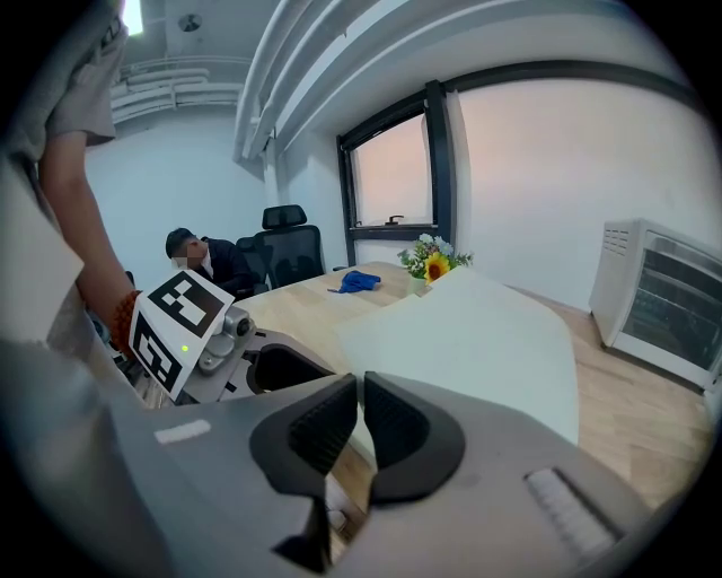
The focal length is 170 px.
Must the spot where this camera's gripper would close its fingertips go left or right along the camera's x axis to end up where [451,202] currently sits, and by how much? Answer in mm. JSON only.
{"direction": "right", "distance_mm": 475}

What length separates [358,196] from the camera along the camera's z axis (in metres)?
1.362

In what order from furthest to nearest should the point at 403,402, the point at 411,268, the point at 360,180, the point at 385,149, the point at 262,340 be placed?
the point at 360,180, the point at 385,149, the point at 411,268, the point at 262,340, the point at 403,402

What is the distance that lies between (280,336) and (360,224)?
1.418 meters

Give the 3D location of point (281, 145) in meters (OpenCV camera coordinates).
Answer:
(-0.860, -1.552, 1.407)

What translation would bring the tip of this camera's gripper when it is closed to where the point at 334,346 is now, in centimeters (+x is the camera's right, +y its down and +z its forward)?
(-4.7, 6.1, 22.1)

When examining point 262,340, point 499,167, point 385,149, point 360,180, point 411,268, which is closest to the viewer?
point 262,340

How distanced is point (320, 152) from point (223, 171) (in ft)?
4.255

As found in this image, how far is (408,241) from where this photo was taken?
3.590ft

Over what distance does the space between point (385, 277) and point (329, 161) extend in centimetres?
119.7

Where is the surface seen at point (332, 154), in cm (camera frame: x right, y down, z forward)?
(-24.5, -114.1, 120.7)

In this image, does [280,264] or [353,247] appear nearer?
[280,264]

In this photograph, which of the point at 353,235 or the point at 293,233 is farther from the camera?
the point at 353,235

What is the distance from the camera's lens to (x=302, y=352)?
188 mm

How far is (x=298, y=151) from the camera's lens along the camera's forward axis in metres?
1.271

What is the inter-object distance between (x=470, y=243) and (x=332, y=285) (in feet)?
2.548

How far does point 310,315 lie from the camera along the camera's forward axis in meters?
0.450

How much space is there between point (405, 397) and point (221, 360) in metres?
0.142

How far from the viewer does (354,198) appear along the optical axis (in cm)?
136.5

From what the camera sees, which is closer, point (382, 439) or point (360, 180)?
point (382, 439)

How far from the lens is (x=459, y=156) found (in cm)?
69.3

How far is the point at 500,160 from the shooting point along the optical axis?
561 millimetres

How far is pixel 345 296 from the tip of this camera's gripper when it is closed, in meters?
0.446

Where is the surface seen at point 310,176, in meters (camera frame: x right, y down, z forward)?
(-0.417, -0.928, 1.226)

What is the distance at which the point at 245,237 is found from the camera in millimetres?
1421

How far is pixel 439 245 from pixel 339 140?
146.6cm

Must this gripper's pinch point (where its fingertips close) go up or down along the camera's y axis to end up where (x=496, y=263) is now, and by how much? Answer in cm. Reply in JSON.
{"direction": "up", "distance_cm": 18.6}
